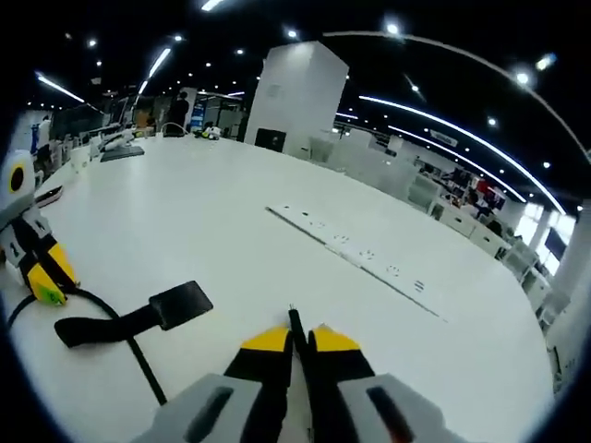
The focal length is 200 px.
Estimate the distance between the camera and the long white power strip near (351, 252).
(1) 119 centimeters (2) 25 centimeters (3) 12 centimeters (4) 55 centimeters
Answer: (2) 25 centimeters
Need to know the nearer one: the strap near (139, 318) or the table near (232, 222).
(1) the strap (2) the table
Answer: (1) the strap
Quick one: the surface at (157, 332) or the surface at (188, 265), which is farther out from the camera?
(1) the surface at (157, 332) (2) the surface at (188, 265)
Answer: (2) the surface at (188, 265)
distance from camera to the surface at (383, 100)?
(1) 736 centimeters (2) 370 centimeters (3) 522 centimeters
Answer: (2) 370 centimeters
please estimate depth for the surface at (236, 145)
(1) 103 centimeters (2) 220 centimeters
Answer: (1) 103 centimeters
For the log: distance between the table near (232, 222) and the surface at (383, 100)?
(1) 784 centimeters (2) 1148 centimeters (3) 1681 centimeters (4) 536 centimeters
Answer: (4) 536 centimeters
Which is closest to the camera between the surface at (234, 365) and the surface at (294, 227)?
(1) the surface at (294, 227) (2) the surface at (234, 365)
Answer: (2) the surface at (234, 365)
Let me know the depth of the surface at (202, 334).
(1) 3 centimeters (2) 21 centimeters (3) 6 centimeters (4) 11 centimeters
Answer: (4) 11 centimeters
